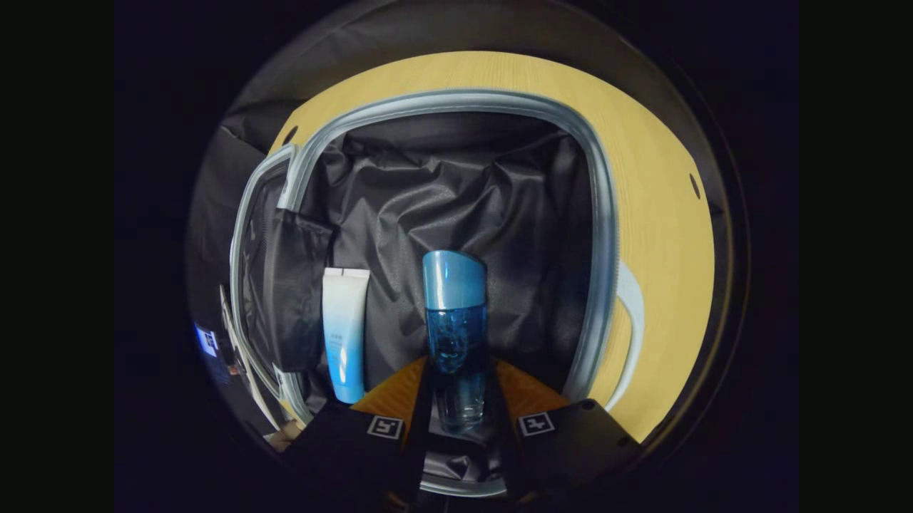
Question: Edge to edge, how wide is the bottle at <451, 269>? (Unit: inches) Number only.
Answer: 1.3

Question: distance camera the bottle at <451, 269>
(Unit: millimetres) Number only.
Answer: 129

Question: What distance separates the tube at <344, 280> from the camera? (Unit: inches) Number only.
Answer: 7.3

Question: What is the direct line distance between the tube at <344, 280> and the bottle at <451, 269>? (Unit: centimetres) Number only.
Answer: 10.9

